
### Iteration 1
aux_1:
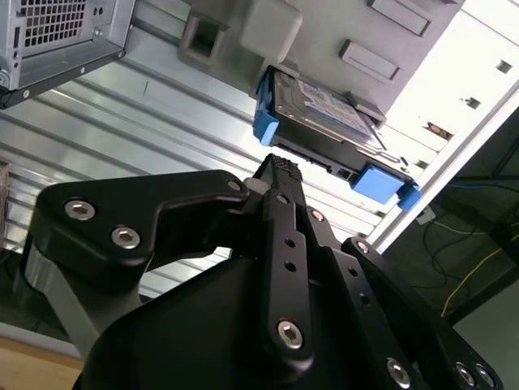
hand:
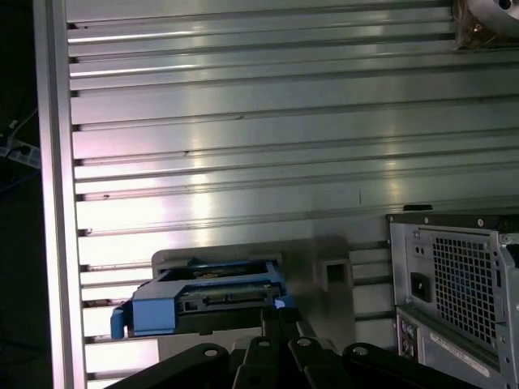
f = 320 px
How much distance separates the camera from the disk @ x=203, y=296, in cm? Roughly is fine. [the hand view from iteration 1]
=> 21 centimeters

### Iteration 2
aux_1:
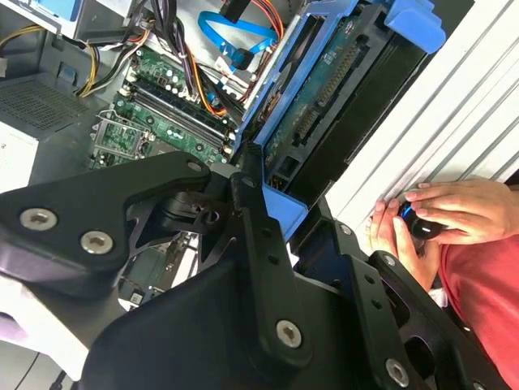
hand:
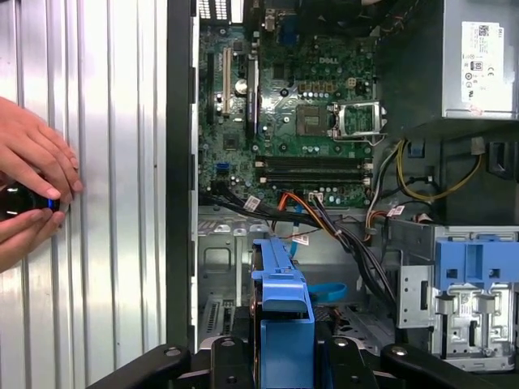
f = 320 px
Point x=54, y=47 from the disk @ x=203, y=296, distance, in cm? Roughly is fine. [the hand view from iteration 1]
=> 35 centimeters
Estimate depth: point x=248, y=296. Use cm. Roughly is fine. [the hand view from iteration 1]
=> 21 centimeters
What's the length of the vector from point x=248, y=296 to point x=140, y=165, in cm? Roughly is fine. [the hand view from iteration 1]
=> 23 centimeters
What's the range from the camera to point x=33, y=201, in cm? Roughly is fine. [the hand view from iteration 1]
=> 118 centimeters
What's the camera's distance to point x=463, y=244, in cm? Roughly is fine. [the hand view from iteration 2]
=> 30 centimeters
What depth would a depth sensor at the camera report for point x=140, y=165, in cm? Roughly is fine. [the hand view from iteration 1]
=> 37 centimeters
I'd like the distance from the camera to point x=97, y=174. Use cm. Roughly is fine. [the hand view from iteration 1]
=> 36 centimeters
